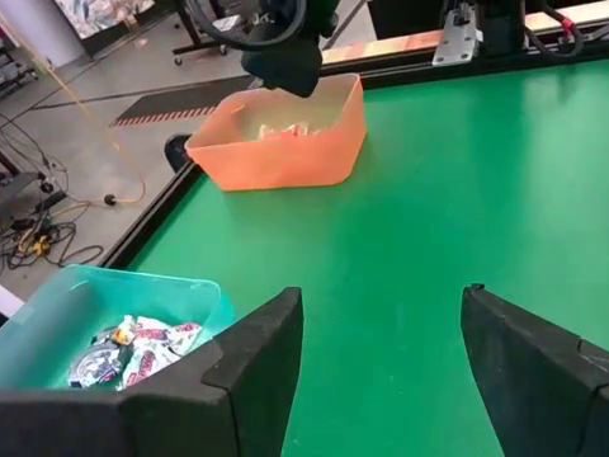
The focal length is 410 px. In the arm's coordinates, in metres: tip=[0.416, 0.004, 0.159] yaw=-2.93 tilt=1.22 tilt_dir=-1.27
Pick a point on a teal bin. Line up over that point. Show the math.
Teal bin: at (81, 304)
Spot straight below the gripper: below the picture
Gap right in the picture ≈ -0.284 m
Gap up in the picture ≈ 0.161 m
Picture right, in the arm's axes = (cos(yaw), sin(yaw)) = (cos(-2.93), sin(-2.93)) = (-0.978, -0.210)
Picture up, in the arm's axes = (-sin(yaw), cos(yaw)) = (0.210, -0.978)
Move = gap right · picture right + gap up · picture up = -0.284 · (-0.978, -0.210) + 0.161 · (0.210, -0.978) = (0.312, -0.098) m
Target = tip + move = (0.416, 0.004) + (0.312, -0.098) = (0.728, -0.094) m
Distance to move = √(0.312² + (-0.098)²) = 0.327 m
Already lined up (within 0.02 m)? 0.327 ≥ 0.02, so no
